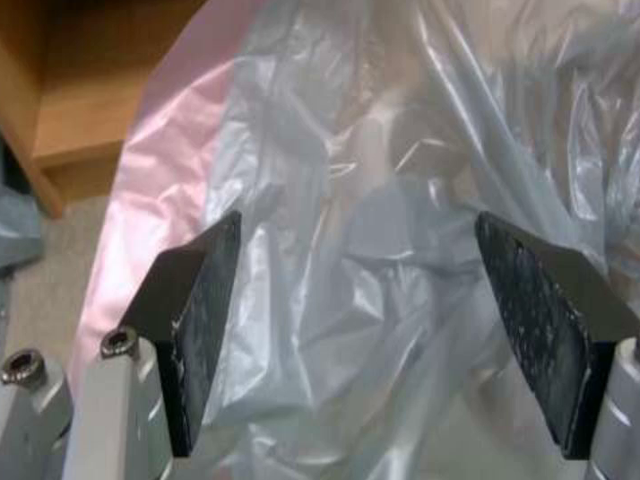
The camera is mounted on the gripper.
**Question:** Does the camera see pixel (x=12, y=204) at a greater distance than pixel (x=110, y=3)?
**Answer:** no

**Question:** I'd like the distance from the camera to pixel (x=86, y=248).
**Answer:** 46.8 cm

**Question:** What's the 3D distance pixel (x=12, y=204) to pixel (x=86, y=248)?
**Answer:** 7.7 cm

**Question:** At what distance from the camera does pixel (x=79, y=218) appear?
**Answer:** 48.4 cm

